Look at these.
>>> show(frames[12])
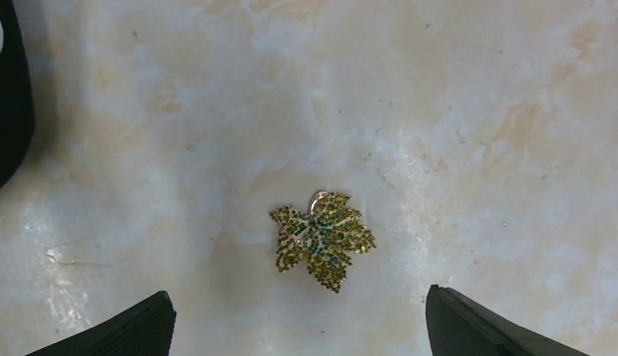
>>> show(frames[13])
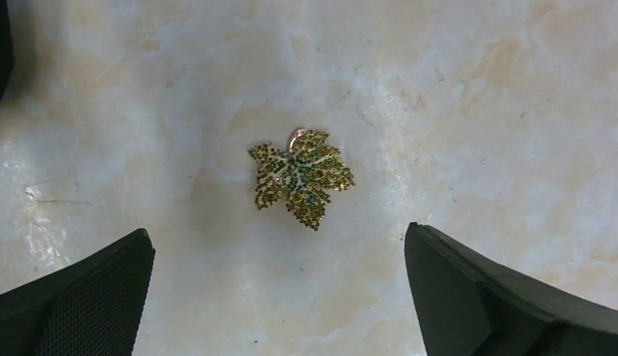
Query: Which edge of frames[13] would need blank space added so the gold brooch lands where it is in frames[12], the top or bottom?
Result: Top.
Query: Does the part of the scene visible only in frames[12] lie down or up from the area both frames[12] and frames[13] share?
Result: Up.
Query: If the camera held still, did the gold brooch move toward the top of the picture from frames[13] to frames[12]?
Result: No.
